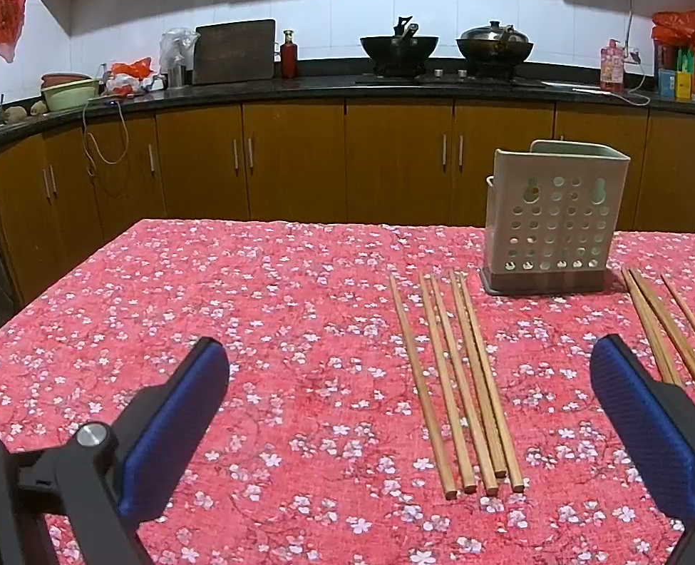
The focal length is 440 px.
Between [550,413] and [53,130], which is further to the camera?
[53,130]

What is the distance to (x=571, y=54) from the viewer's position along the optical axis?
5.526 feet

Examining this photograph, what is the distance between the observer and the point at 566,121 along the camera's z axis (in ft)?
4.419

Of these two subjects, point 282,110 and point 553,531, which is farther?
point 282,110

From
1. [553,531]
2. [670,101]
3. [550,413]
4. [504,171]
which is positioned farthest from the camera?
[670,101]

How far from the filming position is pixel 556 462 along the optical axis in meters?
0.227

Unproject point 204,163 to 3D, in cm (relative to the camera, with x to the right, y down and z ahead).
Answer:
(-55.1, -42.8, 155.3)

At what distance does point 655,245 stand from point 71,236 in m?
1.866

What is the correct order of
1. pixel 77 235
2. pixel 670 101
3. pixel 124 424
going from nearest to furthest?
pixel 124 424 → pixel 670 101 → pixel 77 235

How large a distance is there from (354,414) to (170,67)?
208.0 centimetres

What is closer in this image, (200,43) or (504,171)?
(504,171)

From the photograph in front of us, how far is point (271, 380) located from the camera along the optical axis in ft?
1.042

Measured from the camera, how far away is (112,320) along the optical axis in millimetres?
382

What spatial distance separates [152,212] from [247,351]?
1.540m

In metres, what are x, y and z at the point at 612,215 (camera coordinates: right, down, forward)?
(0.252, -0.059, 0.360)

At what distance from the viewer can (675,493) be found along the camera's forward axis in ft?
0.194

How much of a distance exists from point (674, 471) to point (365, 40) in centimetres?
176.0

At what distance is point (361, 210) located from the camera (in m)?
1.586

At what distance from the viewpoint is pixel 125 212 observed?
1678mm

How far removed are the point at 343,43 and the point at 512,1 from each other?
831mm

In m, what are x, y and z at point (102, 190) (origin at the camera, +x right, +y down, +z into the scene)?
(-1.065, -0.346, 1.641)

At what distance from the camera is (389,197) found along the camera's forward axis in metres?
1.552

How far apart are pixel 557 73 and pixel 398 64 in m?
0.847
